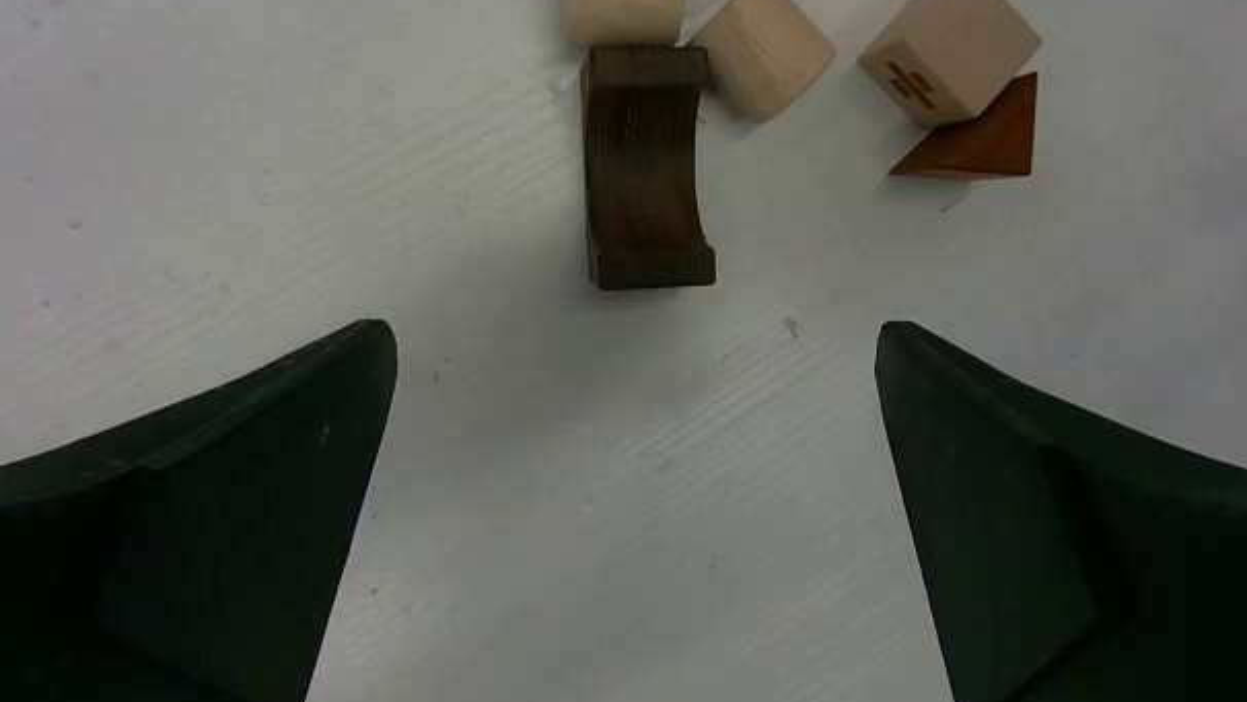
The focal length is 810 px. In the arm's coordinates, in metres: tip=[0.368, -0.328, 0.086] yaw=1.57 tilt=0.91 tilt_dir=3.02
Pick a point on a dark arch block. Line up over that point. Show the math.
Dark arch block: pixel (651, 169)
Where the gripper would land: (594, 347)
Gap right in the picture ≈ 0.014 m
Gap up in the picture ≈ 0.048 m
Picture right, in the arm's axes = (cos(yaw), sin(yaw)) = (cos(1.57), sin(1.57)) = (0.001, 1.000)
Picture up, in the arm's axes = (-sin(yaw), cos(yaw)) = (-1.000, 0.001)
Move = gap right × picture right + gap up × picture up = 0.014 × (0.001, 1.000) + 0.048 × (-1.000, 0.001) = (-0.048, 0.014) m
Target = tip + move = (0.368, -0.328) + (-0.048, 0.014) = (0.320, -0.314) m
Length of the move = √((-0.048)² + 0.014²) = 0.050 m
Lined up to begin with (within 0.02 m)? 0.050 ≥ 0.02, so no
